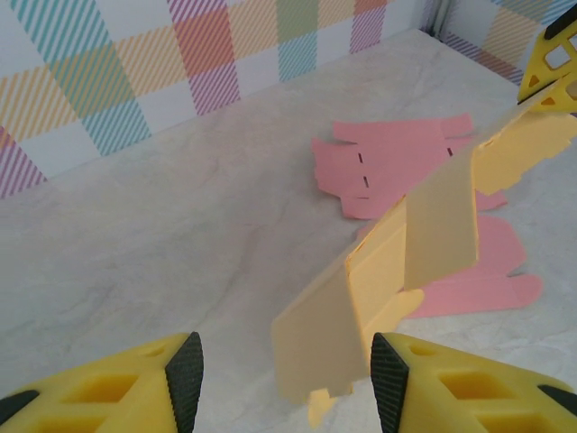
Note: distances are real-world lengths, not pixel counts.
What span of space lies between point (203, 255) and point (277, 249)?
0.099 m

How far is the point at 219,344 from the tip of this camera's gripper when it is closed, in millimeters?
339

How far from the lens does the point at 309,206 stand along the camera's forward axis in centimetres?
51.6

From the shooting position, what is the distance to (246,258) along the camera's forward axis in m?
0.468

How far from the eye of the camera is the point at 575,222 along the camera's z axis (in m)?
0.491

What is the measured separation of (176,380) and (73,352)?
41.2cm

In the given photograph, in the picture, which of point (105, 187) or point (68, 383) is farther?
point (105, 187)

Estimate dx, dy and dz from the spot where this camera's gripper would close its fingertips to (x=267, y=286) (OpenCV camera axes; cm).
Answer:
(-2.1, 5.1, 35.2)

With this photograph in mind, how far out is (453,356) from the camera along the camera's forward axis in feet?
0.240

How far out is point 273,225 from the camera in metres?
0.498

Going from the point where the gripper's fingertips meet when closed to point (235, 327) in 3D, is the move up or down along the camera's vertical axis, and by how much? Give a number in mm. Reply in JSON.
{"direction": "down", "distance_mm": 93}

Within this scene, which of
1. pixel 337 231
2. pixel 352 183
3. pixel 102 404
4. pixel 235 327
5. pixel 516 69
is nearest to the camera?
pixel 102 404

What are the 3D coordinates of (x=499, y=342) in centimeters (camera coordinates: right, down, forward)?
(24.6, 14.2, 39.9)

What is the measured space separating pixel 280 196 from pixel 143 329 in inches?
10.07

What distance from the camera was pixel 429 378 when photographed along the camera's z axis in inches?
2.58

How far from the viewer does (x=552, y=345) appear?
39.5 cm

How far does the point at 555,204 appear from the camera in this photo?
50.9cm

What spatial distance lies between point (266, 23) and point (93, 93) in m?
0.295

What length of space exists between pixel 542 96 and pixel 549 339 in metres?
0.340

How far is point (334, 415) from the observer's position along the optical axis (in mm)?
361

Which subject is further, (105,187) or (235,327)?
(105,187)

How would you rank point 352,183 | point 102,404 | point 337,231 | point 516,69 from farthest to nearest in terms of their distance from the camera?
point 516,69 > point 352,183 > point 337,231 > point 102,404

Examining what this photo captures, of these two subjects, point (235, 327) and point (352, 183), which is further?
point (352, 183)

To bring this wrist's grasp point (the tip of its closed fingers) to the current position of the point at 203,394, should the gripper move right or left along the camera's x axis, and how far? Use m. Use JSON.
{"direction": "left", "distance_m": 0.086}

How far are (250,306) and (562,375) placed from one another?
35.0 centimetres

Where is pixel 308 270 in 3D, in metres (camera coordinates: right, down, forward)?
(0.033, 0.067, 0.457)

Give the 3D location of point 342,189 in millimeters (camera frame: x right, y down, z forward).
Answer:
(88, -42, 531)
